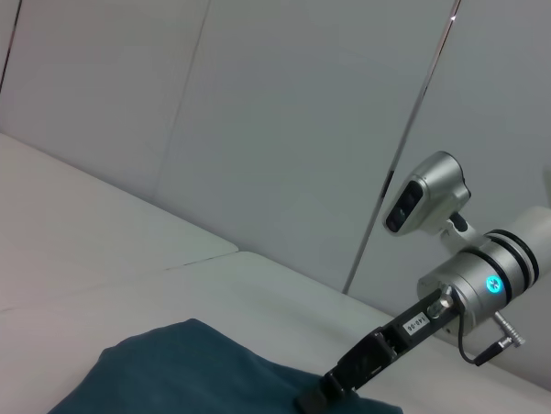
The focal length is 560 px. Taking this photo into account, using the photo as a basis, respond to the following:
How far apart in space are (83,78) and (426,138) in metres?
0.633

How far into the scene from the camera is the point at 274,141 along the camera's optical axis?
2.943 feet

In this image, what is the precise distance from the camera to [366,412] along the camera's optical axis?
0.490 meters

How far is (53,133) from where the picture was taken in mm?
1077

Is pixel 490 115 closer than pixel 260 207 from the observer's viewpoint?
Yes

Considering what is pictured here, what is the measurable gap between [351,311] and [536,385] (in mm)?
263

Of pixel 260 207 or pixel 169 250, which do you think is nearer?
pixel 169 250

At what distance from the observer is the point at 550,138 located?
730mm

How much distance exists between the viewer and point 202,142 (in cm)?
95.3

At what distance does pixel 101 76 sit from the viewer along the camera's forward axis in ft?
3.361

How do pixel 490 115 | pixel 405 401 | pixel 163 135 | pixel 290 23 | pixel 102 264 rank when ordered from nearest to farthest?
pixel 405 401 → pixel 102 264 → pixel 490 115 → pixel 290 23 → pixel 163 135

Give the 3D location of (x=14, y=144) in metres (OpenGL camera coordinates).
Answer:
(-0.494, 0.118, -1.066)

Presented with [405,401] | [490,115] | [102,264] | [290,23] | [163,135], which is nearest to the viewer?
[405,401]

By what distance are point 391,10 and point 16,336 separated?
0.639 m

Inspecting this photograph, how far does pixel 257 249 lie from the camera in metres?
0.926

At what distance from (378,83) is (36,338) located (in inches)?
22.62

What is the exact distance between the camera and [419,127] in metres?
0.799

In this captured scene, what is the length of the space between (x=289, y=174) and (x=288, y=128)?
7.3cm

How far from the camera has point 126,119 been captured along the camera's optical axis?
1011 mm

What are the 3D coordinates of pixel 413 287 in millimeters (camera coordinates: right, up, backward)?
(204, -119, -826)

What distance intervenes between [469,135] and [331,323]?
0.319 metres

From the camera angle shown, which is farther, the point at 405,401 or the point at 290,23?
the point at 290,23

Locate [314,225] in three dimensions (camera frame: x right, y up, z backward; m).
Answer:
(0.062, -0.029, -0.881)
